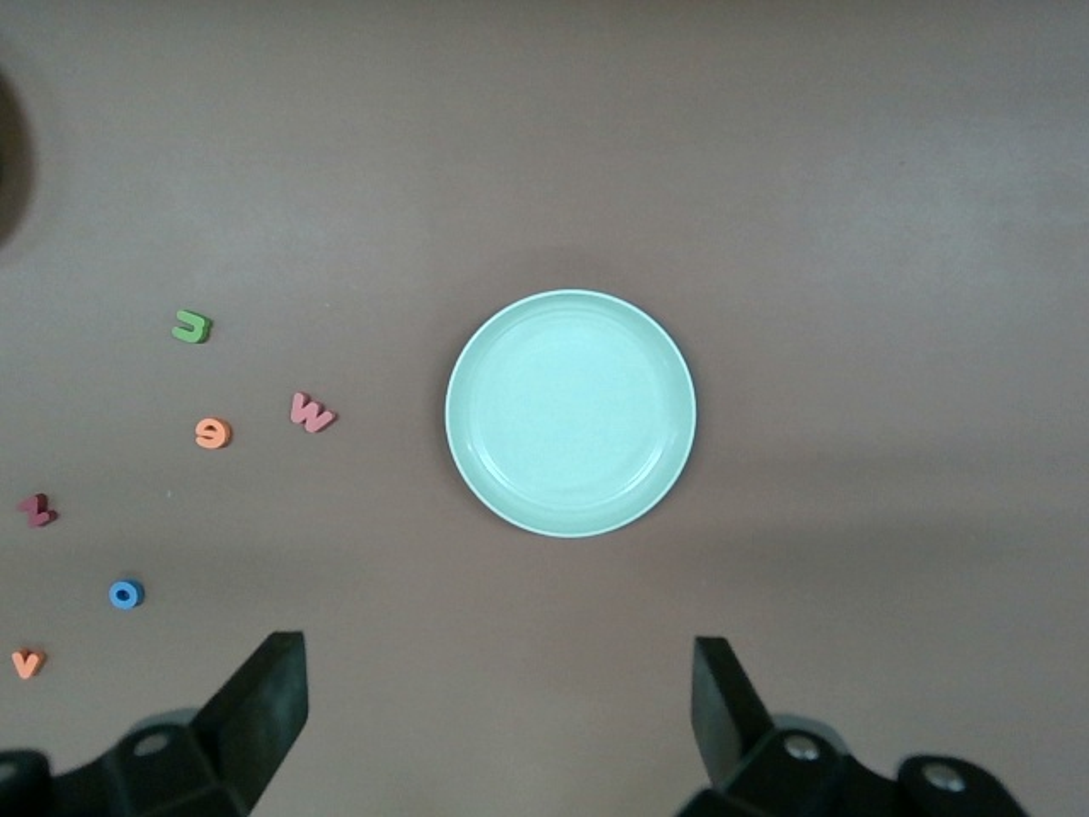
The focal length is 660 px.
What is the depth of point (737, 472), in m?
0.551
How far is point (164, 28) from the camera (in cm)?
51.0
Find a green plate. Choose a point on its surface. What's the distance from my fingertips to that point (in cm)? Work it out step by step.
Where the fingertips would meet: pixel (505, 650), depth ~ 16.4 cm
Green plate: pixel (570, 414), depth ~ 54.4 cm
Forward = object depth - fingertip depth = 54.4 - 16.4 = 38.0 cm
Right of the fingertips ~ 2.9 cm
Down from the fingertips ~ -5.7 cm
Straight-line distance = sqrt(forward**2 + right**2 + down**2) = sqrt(38.0**2 + 2.9**2 + (-5.7)**2) = 38.5 cm
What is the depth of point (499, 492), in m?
0.544
